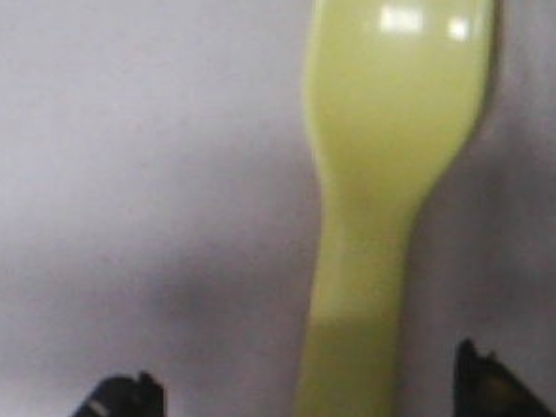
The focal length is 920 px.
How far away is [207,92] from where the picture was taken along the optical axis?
0.456 ft

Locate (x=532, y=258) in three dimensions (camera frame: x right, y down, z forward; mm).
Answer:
(37, 7, 136)

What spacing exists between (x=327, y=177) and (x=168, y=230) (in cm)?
2.8

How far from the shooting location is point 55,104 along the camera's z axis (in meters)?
0.14

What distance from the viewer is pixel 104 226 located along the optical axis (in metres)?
0.14

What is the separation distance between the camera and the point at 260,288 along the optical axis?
14.3 cm

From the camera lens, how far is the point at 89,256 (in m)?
0.14

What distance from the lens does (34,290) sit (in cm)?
14.6

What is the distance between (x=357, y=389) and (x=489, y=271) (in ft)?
0.09

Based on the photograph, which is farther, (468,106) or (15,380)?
(15,380)

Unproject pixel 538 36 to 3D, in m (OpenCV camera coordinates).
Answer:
(0.037, -0.024, 0.129)

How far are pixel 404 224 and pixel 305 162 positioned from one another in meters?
0.02

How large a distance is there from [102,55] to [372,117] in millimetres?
43

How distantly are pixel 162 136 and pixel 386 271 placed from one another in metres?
0.04

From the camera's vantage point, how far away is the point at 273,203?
0.14 m

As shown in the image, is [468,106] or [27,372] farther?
[27,372]

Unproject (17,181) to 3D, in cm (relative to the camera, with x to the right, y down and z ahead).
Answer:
(-4.0, -0.4, 14.4)

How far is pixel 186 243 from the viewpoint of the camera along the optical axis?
5.63 inches

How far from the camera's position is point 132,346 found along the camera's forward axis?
0.15 meters

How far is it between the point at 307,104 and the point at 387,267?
0.085 feet
